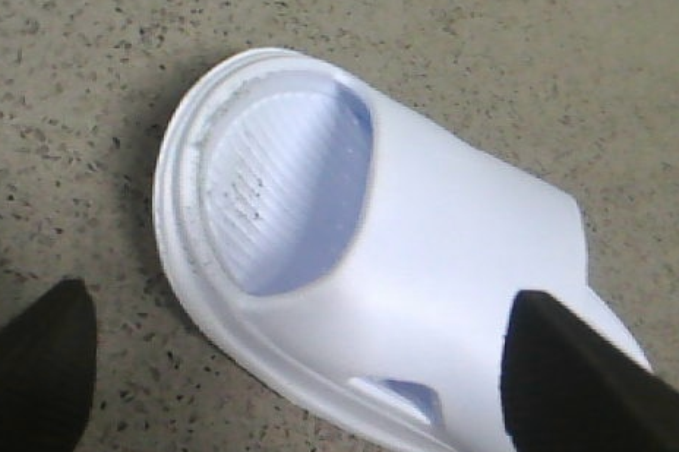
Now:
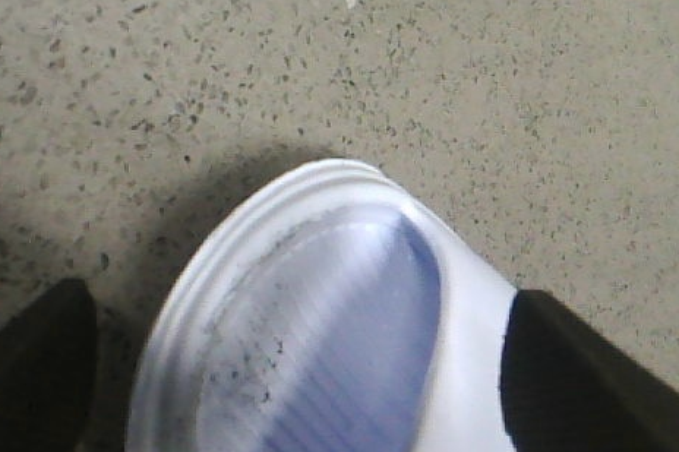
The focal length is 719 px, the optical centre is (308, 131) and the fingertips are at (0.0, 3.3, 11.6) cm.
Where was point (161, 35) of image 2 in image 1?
out of view
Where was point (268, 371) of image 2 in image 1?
[253, 198]
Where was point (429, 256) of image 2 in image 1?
[366, 113]
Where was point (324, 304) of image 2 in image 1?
[288, 155]
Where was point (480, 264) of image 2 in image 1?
[415, 115]
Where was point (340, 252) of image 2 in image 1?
[292, 115]
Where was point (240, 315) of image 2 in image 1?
[220, 153]
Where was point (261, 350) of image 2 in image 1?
[244, 181]
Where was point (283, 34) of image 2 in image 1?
out of view
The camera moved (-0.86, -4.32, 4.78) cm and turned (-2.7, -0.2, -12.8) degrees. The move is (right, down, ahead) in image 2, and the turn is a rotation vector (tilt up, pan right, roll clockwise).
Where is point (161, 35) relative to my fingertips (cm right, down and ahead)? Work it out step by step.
In image 1: out of view, so can't triangulate
Depth ≈ 15.7 cm
Right of the camera = (x - centre x) · depth / focal length = (161 - 308) · 15.7 / 719 = -3.2 cm
Down from the camera = (y - centre y) · depth / focal length = (35 - 131) · 15.7 / 719 = -2.1 cm
From the fingertips = (right, down, depth) - fingertips = (-3.2, -2.1, 15.7) - (0.0, 3.3, 11.6) = (-3.2, -5.4, 4.1) cm
Between the fingers? no
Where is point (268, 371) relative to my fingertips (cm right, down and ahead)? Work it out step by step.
In image 1: (253, 198)
Lens distortion: small
Without the rotation = (253, 198) rotated by (2.7, 0.2, 12.8) degrees = (246, 151)
Shift in y = 151 - 371 = -220 px
Pixels from centre = 151 - 131 = 20 px
Depth = (focal length · move down - pixels from centre · move ahead) / shift = (719 · (-4.32) - 20 · 4.78) / (-220) = (-3106.08 - 95.6) / (-220) = -3201.68 / (-220) = 14.6 cm
Right of the camera = (x - centre x) · depth / focal length = (268 - 308) · 14.6 / 719 = -0.8 cm
Down from the camera = (y - centre y) · depth / focal length = (371 - 131) · 14.6 / 719 = 4.9 cm
From the fingertips = (right, down, depth) - fingertips = (-0.8, 4.9, 14.6) - (0.0, 3.3, 11.6) = (-0.8, 1.6, 3.0) cm
Between the fingers? no
